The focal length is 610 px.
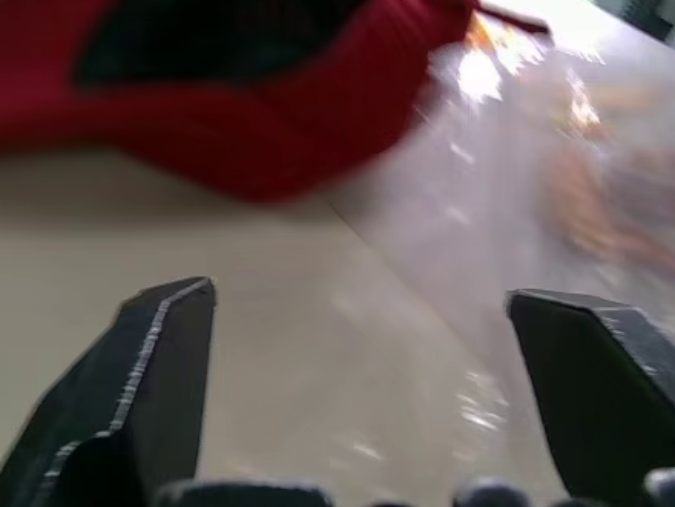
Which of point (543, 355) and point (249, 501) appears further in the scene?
point (543, 355)

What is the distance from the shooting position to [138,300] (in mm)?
80

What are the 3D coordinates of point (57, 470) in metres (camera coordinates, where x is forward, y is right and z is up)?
(0.060, -0.028, -0.022)

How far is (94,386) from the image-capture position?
6.4cm

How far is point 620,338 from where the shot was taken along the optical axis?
0.238ft

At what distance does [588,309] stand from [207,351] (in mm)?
56

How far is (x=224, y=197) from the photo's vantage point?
25.6 cm

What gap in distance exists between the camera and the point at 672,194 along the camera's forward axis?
297 millimetres

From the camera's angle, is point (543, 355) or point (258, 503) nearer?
point (258, 503)

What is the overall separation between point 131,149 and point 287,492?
8.59 inches

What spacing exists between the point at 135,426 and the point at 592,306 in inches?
2.30

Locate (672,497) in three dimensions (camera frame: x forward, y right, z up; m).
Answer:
(0.058, 0.032, -0.023)

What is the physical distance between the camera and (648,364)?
0.068 meters

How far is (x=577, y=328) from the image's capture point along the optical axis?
3.21 inches

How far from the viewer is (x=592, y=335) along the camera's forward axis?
7.7 cm

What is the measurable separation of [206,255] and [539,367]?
158 millimetres

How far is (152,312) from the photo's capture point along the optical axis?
0.077 meters

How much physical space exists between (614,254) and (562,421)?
0.672 feet

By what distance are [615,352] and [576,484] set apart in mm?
21

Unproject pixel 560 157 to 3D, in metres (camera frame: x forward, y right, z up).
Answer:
(0.311, 0.112, 0.048)
